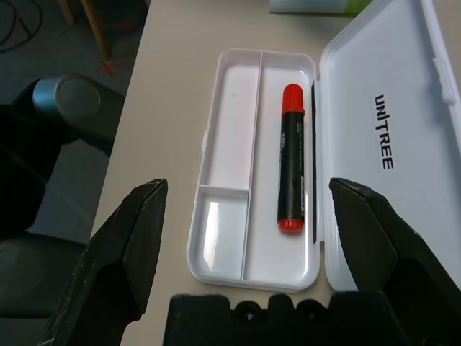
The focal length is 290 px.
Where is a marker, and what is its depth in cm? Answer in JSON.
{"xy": [290, 210], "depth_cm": 19.1}
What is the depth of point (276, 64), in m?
0.256
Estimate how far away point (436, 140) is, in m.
0.140
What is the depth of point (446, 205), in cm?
12.7
